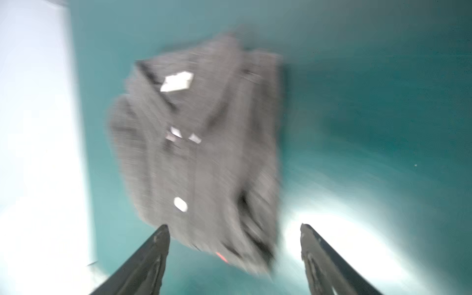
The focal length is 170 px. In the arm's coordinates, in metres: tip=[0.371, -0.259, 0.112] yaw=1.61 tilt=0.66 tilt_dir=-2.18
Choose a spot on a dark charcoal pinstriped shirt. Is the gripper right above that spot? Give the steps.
Dark charcoal pinstriped shirt: at (215, 173)
Spot straight below the gripper: (280, 187)
Offset right in the picture ≈ -0.066 m
Offset up in the picture ≈ 0.014 m
Picture right, in the arm's axes = (cos(yaw), sin(yaw)) = (cos(1.61), sin(1.61)) = (-0.039, 0.999)
Picture up, in the arm's axes = (-sin(yaw), cos(yaw)) = (-0.999, -0.039)
Move = offset right * picture right + offset up * picture up = -0.066 * (-0.039, 0.999) + 0.014 * (-0.999, -0.039) = (-0.011, -0.066) m
Target = tip + move = (0.371, -0.259) + (-0.011, -0.066) = (0.360, -0.325) m
Distance to move = sqrt((-0.011)^2 + (-0.066)^2) = 0.067 m
Lined up (within 0.02 m)? 0.067 >= 0.02, so no
